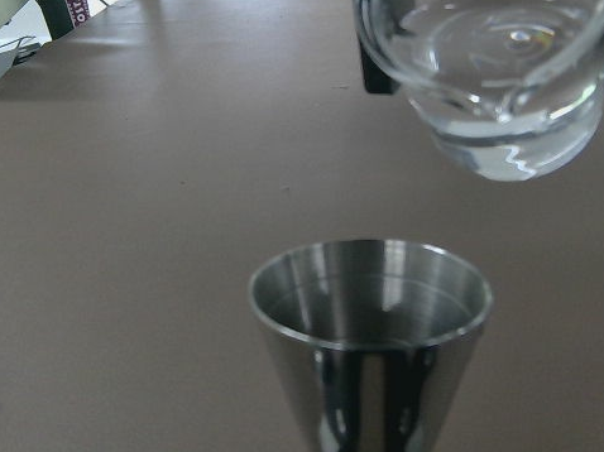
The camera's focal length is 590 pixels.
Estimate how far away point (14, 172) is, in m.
0.557
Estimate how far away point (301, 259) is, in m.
0.133
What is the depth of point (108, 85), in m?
0.735
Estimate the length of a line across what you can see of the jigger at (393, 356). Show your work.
Actual span ≈ 3.8 cm
Endpoints: (272, 356), (469, 356)
Apparent span = 469 − 272 = 197 px
